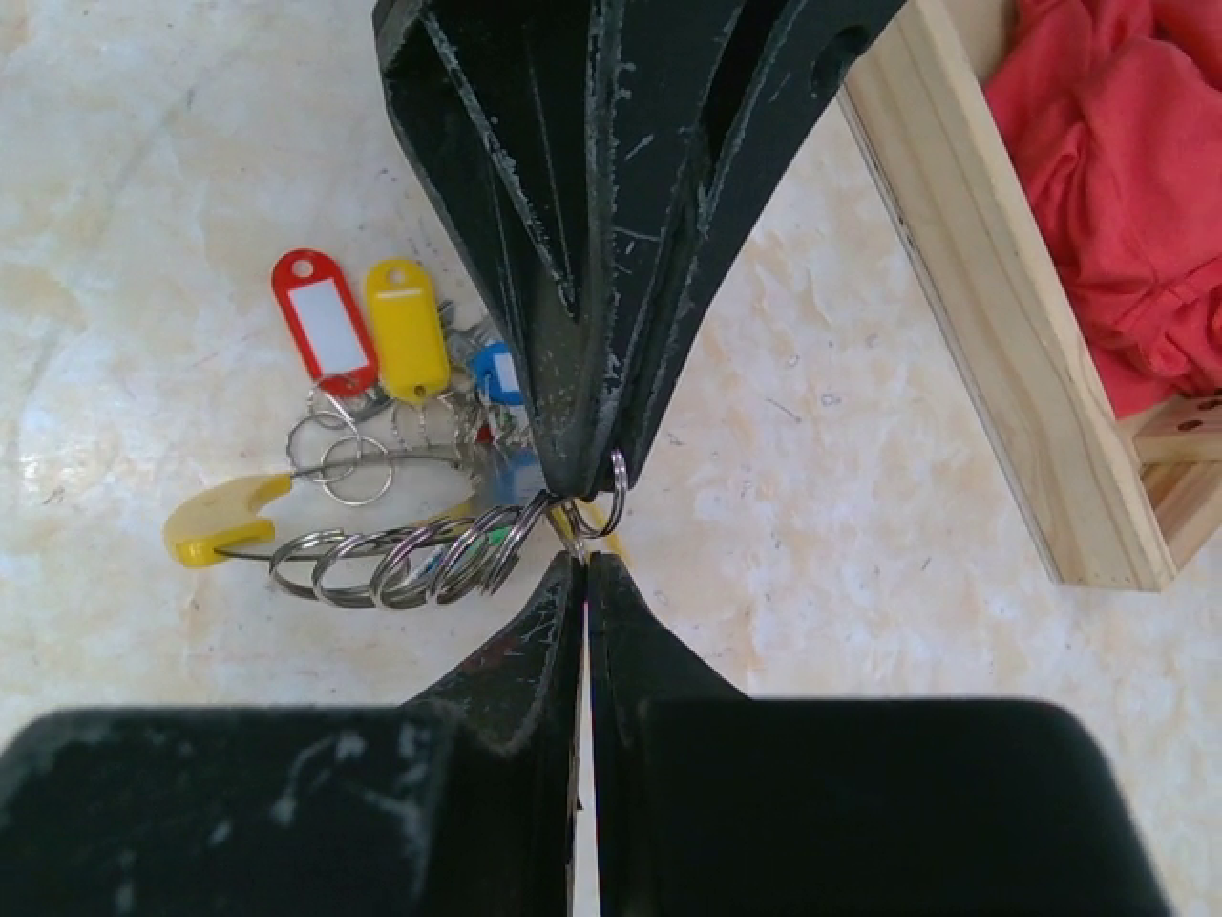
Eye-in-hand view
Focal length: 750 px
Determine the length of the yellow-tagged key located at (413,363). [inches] 1.8 in
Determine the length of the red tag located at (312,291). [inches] 1.9 in
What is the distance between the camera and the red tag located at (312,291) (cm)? 23.7 cm
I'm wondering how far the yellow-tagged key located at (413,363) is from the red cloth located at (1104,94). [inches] 12.1 in
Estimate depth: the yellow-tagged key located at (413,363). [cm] 24.2 cm
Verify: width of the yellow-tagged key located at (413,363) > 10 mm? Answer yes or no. yes
